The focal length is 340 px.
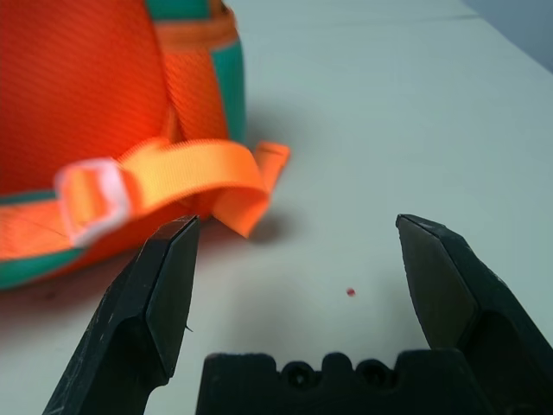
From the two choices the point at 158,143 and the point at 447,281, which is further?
the point at 158,143

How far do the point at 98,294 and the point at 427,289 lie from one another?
0.183 meters

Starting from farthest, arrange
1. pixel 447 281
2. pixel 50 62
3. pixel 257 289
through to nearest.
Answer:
pixel 257 289 > pixel 50 62 > pixel 447 281

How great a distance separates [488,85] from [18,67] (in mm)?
397

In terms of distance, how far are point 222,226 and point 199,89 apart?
93 mm

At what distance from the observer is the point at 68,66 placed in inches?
5.59

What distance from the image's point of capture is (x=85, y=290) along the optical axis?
0.204 m

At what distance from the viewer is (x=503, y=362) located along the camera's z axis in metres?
0.072

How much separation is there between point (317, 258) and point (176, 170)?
100 millimetres

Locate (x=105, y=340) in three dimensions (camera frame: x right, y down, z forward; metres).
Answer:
(-0.034, 0.027, 0.068)

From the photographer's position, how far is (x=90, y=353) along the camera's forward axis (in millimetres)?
66

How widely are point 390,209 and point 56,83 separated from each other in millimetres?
203

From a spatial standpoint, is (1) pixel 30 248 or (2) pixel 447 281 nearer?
(2) pixel 447 281

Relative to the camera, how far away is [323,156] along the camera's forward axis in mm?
275

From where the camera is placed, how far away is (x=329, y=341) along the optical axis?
17.4 cm

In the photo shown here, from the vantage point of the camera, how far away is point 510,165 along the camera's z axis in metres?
0.261

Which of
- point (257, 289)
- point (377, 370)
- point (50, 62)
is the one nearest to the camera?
point (377, 370)

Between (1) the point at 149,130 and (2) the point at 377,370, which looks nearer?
(2) the point at 377,370

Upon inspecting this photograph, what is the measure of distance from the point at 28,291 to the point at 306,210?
183 mm

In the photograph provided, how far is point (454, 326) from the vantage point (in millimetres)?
85

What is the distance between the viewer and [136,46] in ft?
0.498

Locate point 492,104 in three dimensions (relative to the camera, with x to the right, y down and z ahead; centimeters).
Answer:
(21.2, -9.9, 32.2)

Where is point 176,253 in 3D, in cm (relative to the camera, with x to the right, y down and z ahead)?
(-2.8, 1.4, 10.0)
